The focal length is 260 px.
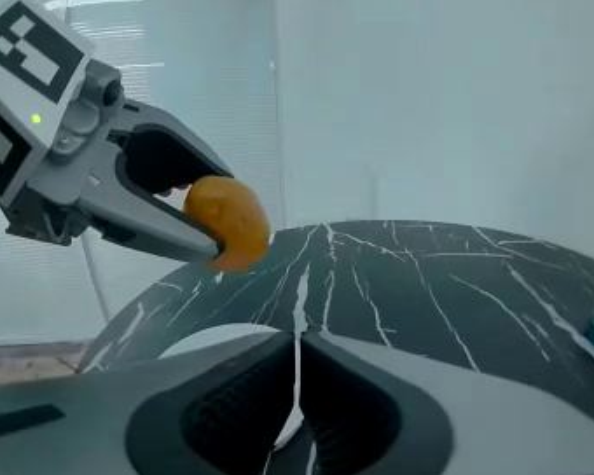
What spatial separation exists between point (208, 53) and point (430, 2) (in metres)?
1.021

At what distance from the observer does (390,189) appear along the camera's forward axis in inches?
38.57

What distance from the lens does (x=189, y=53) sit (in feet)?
3.447

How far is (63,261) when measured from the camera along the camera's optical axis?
1116 millimetres

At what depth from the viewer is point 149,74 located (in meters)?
1.019

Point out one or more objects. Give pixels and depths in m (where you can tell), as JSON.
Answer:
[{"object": "small white plate", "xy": [184, 351]}, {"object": "orange round fruit", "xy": [229, 226], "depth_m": 0.177}]

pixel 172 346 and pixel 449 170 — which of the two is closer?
pixel 172 346

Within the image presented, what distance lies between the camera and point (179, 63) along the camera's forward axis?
1.050 meters

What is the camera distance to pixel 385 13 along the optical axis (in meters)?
0.771

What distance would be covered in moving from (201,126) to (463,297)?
4.178 feet

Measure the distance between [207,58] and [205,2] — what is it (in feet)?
1.038

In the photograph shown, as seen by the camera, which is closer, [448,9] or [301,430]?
[301,430]

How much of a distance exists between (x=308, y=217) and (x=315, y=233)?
0.778 metres

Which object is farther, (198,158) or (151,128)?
(198,158)

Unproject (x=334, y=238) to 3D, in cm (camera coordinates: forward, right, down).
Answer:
(56.7, 8.1, 0.3)

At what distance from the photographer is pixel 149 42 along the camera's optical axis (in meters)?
0.968

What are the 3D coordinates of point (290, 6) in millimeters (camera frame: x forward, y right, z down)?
(1094, -39, -1234)

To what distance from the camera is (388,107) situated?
0.890 meters
